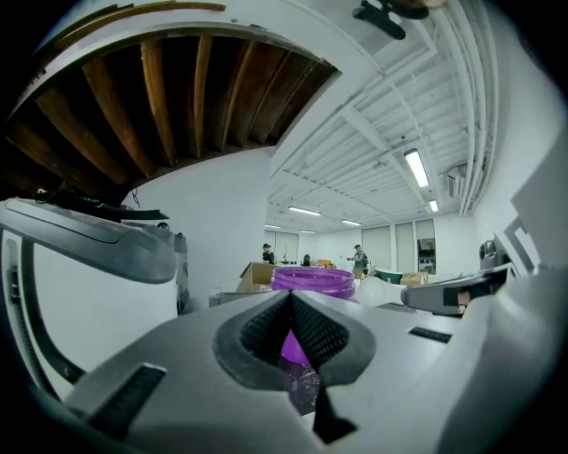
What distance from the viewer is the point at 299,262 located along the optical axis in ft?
18.858

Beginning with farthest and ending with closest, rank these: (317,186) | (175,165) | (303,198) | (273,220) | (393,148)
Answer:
(273,220)
(303,198)
(317,186)
(393,148)
(175,165)

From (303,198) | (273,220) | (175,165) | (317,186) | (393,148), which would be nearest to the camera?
(175,165)

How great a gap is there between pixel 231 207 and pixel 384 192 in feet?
11.986

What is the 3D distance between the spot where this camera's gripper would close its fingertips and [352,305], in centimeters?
5.0

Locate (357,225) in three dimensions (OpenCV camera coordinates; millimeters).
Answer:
(2932, -26, 5142)

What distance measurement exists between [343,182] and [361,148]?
1.082 m

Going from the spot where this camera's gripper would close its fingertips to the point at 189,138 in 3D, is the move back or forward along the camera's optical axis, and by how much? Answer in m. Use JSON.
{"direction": "forward", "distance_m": 0.807}

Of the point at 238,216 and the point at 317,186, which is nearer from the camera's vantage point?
the point at 238,216

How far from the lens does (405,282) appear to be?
12.186ft

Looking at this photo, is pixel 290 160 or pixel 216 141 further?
pixel 290 160

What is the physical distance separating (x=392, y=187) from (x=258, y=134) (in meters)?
3.198

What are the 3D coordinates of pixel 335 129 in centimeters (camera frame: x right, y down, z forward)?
(65.3, -129.9, 149.7)

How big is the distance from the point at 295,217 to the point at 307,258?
1.944 m

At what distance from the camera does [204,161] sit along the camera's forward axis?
1.282 metres

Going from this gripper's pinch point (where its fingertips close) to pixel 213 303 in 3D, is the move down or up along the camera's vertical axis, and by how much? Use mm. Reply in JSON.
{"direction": "down", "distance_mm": 513}

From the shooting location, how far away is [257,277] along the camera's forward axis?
1.055m

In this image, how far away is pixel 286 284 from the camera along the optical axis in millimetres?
209

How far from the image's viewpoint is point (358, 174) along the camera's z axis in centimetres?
243.8

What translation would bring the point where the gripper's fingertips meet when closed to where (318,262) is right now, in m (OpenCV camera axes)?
(1.372, 1.483, 5.446)

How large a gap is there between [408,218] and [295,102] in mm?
5851

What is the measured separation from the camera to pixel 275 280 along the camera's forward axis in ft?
0.756

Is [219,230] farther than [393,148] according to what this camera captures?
No

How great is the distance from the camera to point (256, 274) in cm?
104.6

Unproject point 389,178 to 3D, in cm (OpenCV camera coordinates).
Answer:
(222.5, -103.1, 238.6)

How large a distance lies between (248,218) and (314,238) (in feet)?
15.722

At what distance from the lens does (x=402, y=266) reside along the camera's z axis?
4.223m
